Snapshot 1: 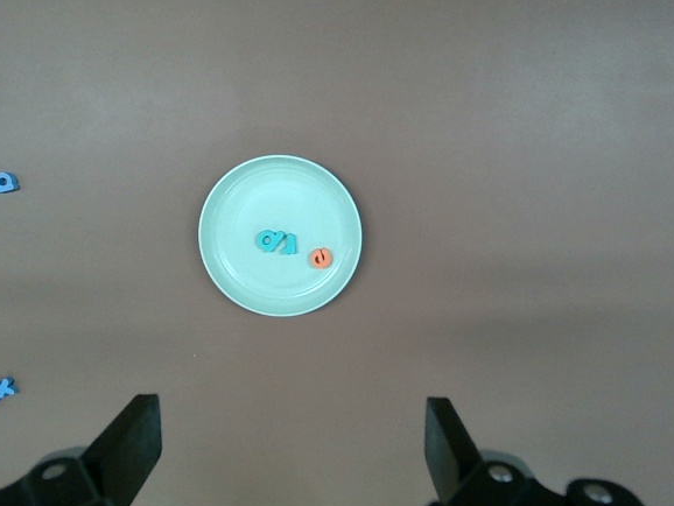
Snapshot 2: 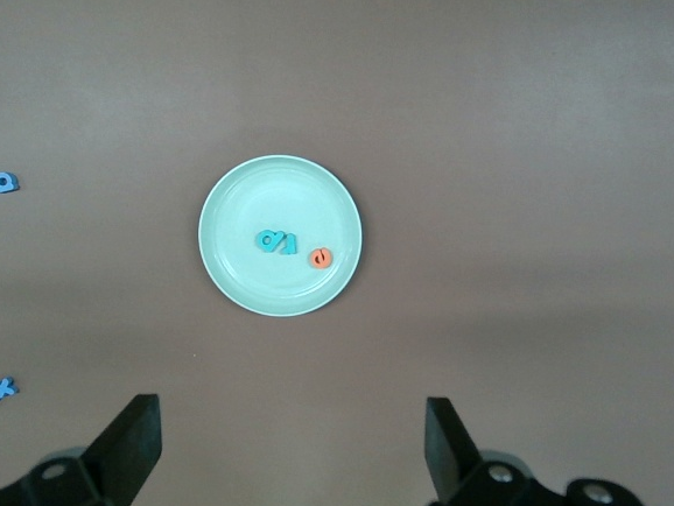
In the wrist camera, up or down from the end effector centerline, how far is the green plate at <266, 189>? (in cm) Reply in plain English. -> Offset is 8.0 cm up.
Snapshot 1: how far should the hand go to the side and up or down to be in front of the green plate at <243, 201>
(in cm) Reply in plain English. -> Jog 8.9 cm left and 6.5 cm up.
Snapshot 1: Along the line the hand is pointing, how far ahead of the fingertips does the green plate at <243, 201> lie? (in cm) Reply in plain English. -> It's 40.7 cm.
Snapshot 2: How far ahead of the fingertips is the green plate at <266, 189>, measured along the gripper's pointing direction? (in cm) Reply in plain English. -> Something like 40.7 cm.
